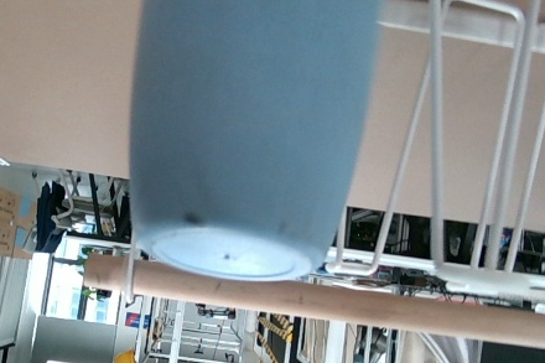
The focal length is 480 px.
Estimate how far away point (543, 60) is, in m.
0.31
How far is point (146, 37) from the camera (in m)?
0.12
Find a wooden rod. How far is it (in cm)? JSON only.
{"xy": [484, 322], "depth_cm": 18.8}
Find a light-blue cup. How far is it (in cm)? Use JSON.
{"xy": [257, 50], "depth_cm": 10.5}
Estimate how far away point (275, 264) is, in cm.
12.9
